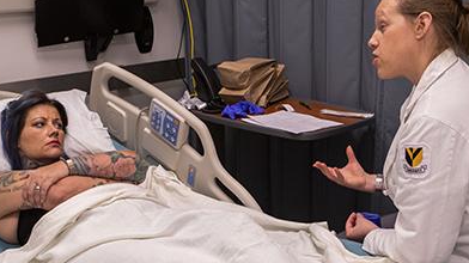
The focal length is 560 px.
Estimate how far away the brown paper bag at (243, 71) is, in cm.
279.1
